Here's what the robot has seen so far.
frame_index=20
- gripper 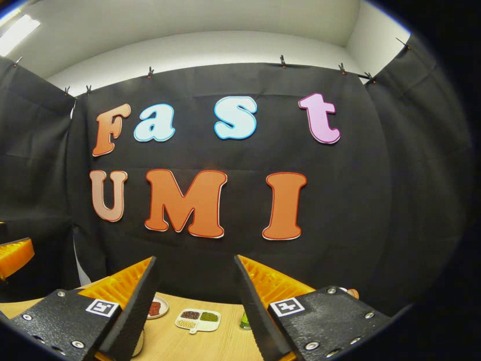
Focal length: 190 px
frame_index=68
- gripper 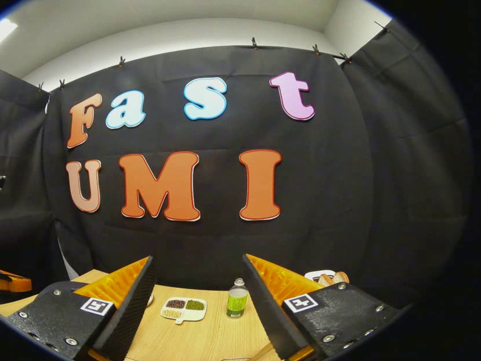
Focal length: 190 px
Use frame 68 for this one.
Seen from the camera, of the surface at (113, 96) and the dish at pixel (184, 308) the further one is the surface at (113, 96).
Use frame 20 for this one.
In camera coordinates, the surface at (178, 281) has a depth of 28 inches.
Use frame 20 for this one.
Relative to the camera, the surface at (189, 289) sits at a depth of 27 inches.
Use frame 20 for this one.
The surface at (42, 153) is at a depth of 20 inches.
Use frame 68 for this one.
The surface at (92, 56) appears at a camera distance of 27 inches.
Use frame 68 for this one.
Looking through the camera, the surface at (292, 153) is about 29 inches away.
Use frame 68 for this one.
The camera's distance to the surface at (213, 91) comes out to 28 inches.
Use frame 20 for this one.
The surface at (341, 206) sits 28 inches from the camera.
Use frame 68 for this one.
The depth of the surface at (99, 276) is 24 inches.
